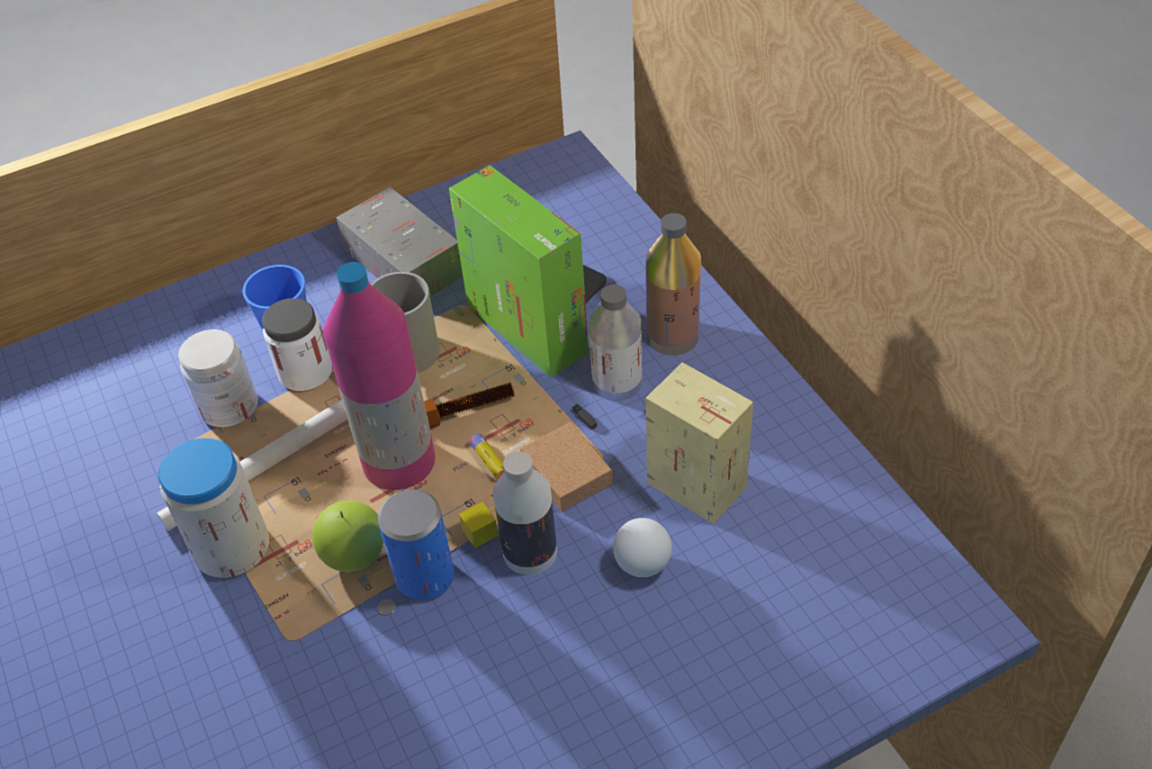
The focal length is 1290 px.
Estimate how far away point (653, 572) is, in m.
1.39
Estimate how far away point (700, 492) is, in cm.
143.8
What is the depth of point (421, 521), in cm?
133.7
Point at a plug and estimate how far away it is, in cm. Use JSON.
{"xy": [585, 417], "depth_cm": 156.6}
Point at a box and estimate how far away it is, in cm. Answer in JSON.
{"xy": [521, 269], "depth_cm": 152.0}
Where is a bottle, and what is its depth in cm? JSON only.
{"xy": [379, 382], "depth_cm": 137.8}
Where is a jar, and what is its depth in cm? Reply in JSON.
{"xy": [218, 378], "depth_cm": 153.0}
